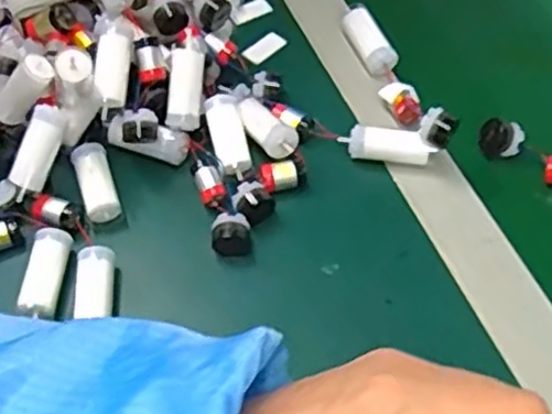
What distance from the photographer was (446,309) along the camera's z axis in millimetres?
420

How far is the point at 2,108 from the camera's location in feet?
1.487

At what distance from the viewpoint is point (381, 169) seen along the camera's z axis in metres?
0.460

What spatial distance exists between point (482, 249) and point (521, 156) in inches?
3.01

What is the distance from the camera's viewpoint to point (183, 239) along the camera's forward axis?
43.6 cm

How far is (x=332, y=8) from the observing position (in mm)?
532

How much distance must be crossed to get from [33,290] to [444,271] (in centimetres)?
23.1

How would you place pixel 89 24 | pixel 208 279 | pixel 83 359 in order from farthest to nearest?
pixel 89 24 → pixel 208 279 → pixel 83 359

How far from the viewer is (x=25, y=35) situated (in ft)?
1.510

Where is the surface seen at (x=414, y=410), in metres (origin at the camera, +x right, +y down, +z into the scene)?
(0.044, 0.065, 0.238)

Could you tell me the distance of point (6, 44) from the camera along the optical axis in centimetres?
45.3

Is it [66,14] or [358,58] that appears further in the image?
[358,58]

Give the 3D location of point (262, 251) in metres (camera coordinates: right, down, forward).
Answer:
(-0.008, 0.026, 0.430)

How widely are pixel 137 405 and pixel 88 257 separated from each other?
168 mm

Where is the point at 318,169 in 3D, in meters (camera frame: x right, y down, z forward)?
(0.026, -0.023, 0.460)

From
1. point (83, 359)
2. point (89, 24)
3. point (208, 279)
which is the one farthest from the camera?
point (89, 24)

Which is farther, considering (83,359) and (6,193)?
(6,193)

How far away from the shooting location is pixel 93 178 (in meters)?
0.444

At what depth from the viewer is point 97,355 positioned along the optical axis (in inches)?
11.71

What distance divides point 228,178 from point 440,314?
145 millimetres

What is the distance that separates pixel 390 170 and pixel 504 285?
96mm

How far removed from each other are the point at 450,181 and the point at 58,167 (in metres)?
0.237

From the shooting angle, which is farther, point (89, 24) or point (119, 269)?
point (89, 24)
